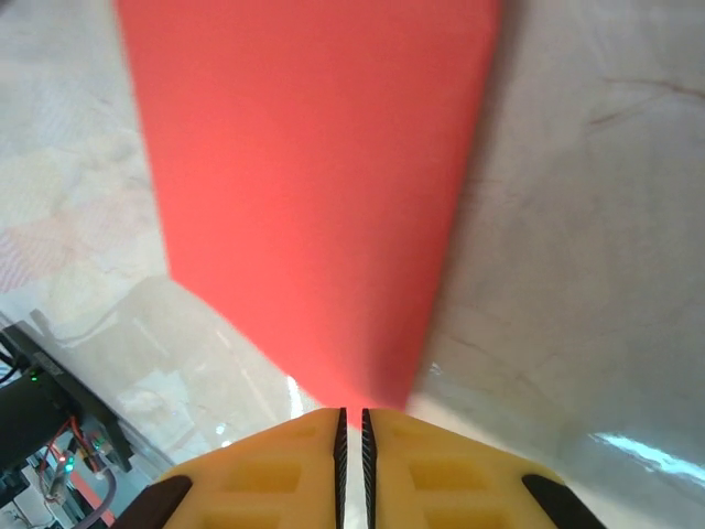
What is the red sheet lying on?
a pale, shiny surface
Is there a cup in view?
no
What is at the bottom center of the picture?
yellow gripper fingers
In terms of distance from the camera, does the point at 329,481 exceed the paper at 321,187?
no
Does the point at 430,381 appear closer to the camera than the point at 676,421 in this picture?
no
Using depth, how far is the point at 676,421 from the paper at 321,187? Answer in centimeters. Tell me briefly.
About 7.1 cm apart.
